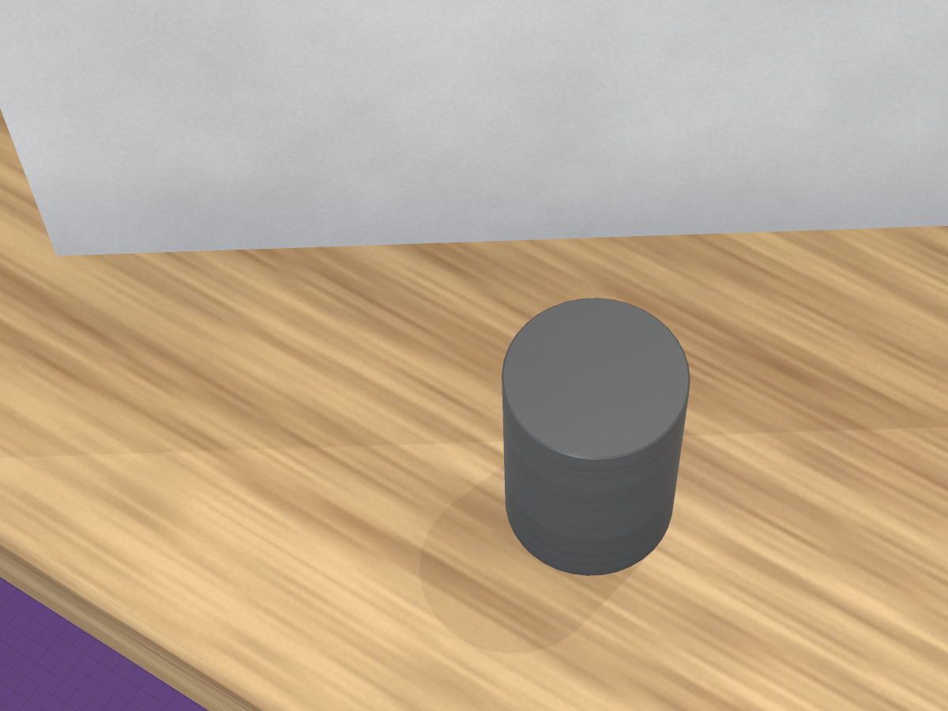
Q1. Roughly how far is the cylinder near [592, 434] from pixel [0, 129] in the actual scene?
Options: 38.1 centimeters | 18.7 centimeters | 4.5 centimeters | 9.2 centimeters
A1. 18.7 centimeters

Q2. Measure pixel [637, 341] to pixel [159, 509], straight line.
Options: 11.2 centimeters | 19.6 centimeters | 34.0 centimeters | 59.2 centimeters
A2. 11.2 centimeters

Q3. Report the depth value at the cylinder near [592, 434].
Options: 106.7 centimeters | 35.2 centimeters | 186.0 centimeters | 61.3 centimeters
A3. 35.2 centimeters

Q4. If you stretched a string from pixel [641, 128] straight to pixel [749, 141], how long would it be?
A4. 2.4 centimeters

